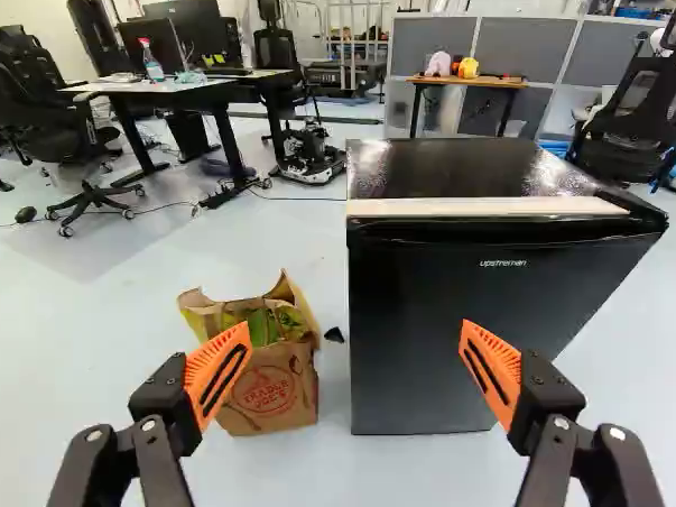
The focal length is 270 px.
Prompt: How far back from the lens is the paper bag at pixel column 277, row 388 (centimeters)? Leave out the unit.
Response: 79.0

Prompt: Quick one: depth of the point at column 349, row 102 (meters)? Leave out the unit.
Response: 5.164

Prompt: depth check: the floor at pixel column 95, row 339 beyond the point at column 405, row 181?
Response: Yes

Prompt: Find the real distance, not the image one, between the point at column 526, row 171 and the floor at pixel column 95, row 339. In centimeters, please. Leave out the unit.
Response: 166.1

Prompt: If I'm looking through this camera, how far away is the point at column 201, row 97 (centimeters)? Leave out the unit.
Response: 156.5

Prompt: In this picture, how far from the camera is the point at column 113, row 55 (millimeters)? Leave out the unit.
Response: 3330

